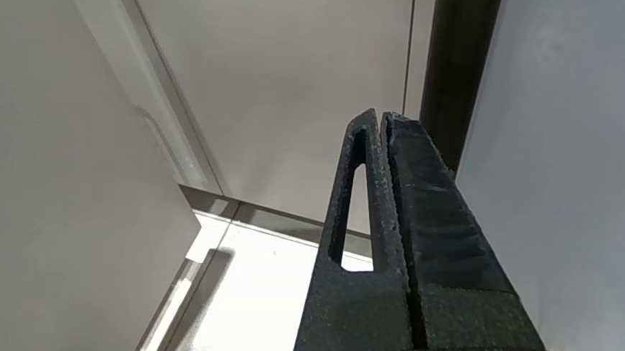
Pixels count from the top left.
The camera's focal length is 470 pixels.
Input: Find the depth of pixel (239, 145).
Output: 73.1 cm
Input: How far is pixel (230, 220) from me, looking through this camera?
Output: 95.5 cm
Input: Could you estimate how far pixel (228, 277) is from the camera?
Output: 90.5 cm
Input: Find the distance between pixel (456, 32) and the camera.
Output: 35.3 cm
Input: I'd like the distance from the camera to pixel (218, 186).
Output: 87.9 cm
